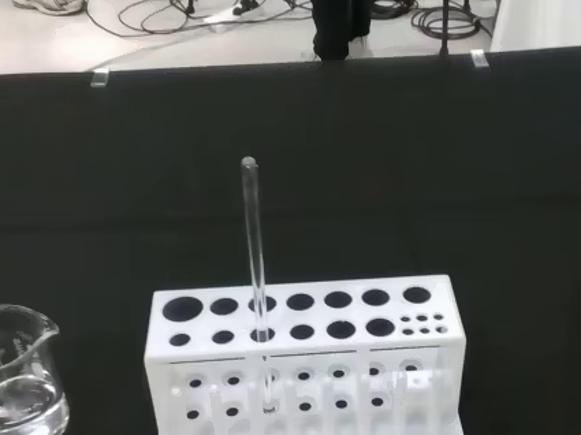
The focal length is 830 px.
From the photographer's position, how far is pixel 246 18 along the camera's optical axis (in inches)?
117.94

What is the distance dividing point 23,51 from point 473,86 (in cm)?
210.5

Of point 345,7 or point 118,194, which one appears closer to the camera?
point 118,194

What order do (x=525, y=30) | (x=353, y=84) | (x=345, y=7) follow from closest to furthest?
(x=353, y=84), (x=525, y=30), (x=345, y=7)

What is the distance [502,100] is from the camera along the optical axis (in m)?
1.026

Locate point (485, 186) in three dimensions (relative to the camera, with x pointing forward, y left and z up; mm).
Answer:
(882, -208, 33)

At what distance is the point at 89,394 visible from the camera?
675 mm

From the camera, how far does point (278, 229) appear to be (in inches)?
32.93

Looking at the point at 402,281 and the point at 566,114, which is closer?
the point at 402,281

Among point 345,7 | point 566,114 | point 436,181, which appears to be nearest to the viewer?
point 436,181

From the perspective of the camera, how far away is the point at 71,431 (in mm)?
646

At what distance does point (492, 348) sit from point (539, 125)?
378 millimetres

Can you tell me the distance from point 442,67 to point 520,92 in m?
0.113

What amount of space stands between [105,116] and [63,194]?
0.161 meters

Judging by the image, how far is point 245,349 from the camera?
58.6cm

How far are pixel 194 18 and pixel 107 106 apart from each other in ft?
6.692

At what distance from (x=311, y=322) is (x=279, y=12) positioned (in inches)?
100.38

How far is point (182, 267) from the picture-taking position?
0.797 metres

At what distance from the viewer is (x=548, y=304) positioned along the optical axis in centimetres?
73.2

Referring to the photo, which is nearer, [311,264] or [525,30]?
[311,264]

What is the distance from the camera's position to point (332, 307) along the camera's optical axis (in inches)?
24.64

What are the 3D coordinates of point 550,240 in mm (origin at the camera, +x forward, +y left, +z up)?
(804, -254, -22)

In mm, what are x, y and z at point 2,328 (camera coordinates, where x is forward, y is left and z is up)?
(628, 211, -82)
